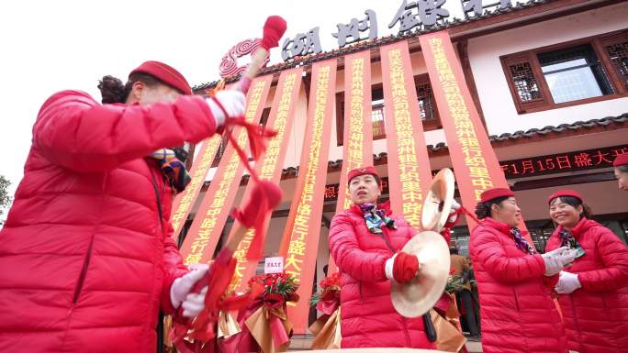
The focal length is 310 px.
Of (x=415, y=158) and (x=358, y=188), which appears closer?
(x=358, y=188)

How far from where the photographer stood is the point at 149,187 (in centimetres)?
112

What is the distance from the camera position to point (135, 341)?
98 cm

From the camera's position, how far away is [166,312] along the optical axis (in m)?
1.16

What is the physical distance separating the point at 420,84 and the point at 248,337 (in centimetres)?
625

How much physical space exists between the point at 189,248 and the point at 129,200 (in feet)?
13.4

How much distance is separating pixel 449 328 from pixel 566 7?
7029 millimetres

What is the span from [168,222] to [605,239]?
317cm

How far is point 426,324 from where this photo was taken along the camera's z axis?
186cm

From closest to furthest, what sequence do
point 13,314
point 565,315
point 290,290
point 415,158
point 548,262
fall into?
point 13,314, point 548,262, point 565,315, point 290,290, point 415,158

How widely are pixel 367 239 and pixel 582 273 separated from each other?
185 centimetres

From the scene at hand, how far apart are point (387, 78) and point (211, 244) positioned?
439cm

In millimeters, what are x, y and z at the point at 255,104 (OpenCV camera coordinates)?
(-1263, -1551, 6820)

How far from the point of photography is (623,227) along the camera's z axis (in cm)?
611

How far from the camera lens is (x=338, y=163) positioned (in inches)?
224

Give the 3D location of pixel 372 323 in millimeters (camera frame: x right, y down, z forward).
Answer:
(335, 844, 1810)

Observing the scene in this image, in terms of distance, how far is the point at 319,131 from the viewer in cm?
593

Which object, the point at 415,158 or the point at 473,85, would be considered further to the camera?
the point at 473,85

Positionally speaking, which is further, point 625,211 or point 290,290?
point 625,211

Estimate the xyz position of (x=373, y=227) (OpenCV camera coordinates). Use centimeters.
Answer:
(38, 33, 202)

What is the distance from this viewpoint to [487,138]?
458 centimetres

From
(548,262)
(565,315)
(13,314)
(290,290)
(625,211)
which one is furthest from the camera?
(625,211)

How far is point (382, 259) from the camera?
5.41 ft
